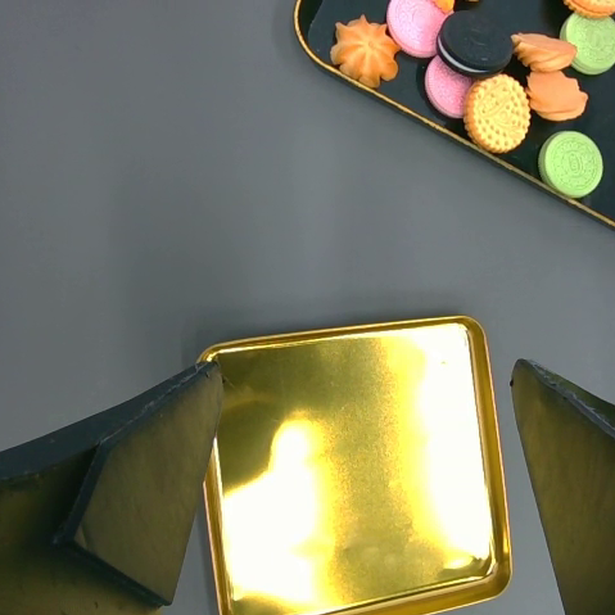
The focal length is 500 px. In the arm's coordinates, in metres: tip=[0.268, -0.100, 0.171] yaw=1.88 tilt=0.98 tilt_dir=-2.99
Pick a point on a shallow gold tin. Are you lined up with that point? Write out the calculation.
Shallow gold tin: pixel (353, 487)
Where the gripper would land if lowered straight down: (309, 364)
Error right in the picture ~ 0.028 m
Error up in the picture ~ -0.074 m
Picture right, in the arm's axes = (cos(yaw), sin(yaw)) = (cos(1.88), sin(1.88)) = (-0.304, 0.953)
Picture up, in the arm's axes = (-sin(yaw), cos(yaw)) = (-0.953, -0.304)
Move = error right * picture right + error up * picture up = 0.028 * (-0.304, 0.953) + (-0.074) * (-0.953, -0.304) = (0.062, 0.049) m
Target = tip + move = (0.268, -0.100) + (0.062, 0.049) = (0.330, -0.051) m
Distance to move = sqrt(0.062**2 + 0.049**2) = 0.079 m
Lined up (within 0.02 m)? 0.079 >= 0.02, so no
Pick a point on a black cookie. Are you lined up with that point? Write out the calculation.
Black cookie: pixel (474, 45)
Where the gripper would land if lowered straight down: (309, 364)
Error right in the picture ~ 0.093 m
Error up in the picture ~ 0.189 m
Picture right, in the arm's axes = (cos(yaw), sin(yaw)) = (cos(1.88), sin(1.88)) = (-0.304, 0.953)
Picture up, in the arm's axes = (-sin(yaw), cos(yaw)) = (-0.953, -0.304)
Move = error right * picture right + error up * picture up = 0.093 * (-0.304, 0.953) + 0.189 * (-0.953, -0.304) = (-0.208, 0.031) m
Target = tip + move = (0.268, -0.100) + (-0.208, 0.031) = (0.060, -0.069) m
Distance to move = sqrt((-0.208)**2 + 0.031**2) = 0.210 m
Lined up (within 0.02 m)? 0.210 >= 0.02, so no
